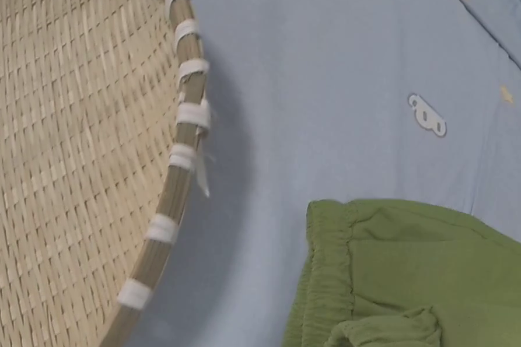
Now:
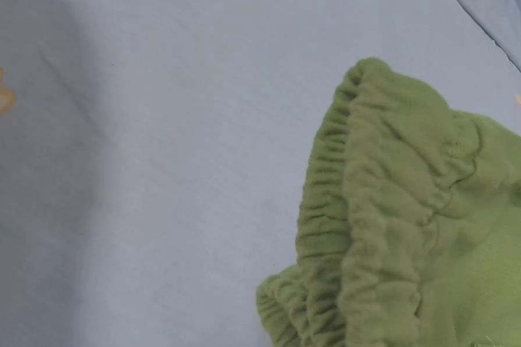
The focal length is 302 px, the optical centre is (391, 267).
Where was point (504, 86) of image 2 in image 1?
[497, 86]
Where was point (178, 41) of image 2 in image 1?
[272, 77]
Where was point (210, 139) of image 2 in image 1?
[295, 138]
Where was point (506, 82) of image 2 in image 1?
[500, 82]
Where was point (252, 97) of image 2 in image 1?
[315, 114]
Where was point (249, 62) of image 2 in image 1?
[312, 90]
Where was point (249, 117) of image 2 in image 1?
[314, 126]
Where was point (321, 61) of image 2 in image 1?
[353, 86]
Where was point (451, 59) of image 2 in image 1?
[449, 70]
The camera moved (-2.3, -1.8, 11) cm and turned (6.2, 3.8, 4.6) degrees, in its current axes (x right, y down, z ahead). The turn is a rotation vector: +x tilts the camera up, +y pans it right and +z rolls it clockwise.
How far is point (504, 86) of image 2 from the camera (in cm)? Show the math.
Same point in image 1: (497, 86)
Lens distortion: too large to triangulate
Depth ≈ 29.8 cm
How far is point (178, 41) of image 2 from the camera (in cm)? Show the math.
Same point in image 1: (272, 77)
Lens distortion: too large to triangulate
Depth ≈ 9.0 cm
